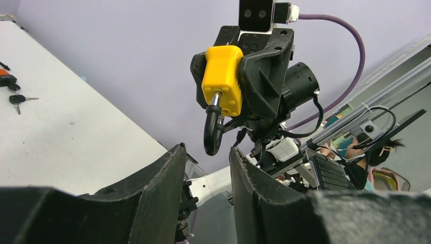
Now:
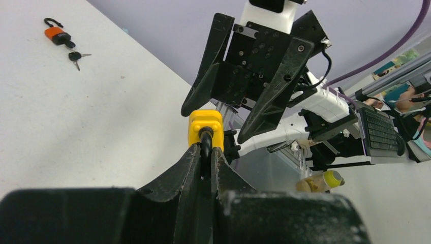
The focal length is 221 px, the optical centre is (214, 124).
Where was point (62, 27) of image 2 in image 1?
[8, 69]
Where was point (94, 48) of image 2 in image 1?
[44, 93]
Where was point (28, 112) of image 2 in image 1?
out of view
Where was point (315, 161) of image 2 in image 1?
hidden
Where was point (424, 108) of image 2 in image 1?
[364, 154]
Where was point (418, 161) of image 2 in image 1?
hidden
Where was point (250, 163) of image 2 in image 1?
[210, 217]
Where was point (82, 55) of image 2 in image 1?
[27, 99]
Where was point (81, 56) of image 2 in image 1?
[25, 100]
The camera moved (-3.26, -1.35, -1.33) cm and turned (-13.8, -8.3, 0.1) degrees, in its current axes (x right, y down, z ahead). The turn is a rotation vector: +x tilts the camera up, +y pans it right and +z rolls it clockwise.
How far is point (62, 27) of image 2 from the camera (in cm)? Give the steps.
Same point in image 1: (8, 69)
Lens distortion: small
Without the rotation = (8, 69) rotated by (13.8, 8.3, -0.1) degrees = (47, 19)
Disparity in x = 47 − 62 = -15 px
Pixels from centre = 47 − 214 = -167 px
Depth = (focal length × move right − pixels from centre × move ahead) ÷ disparity = (221 × (-3.26) − (-167) × (-1.33)) ÷ (-15) = (-720.46 − 222.11) ÷ (-15) = -942.57 ÷ (-15) = 62.8 cm
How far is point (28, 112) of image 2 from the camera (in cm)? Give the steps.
Same point in image 1: out of view, so can't triangulate
Depth ≈ 47.3 cm
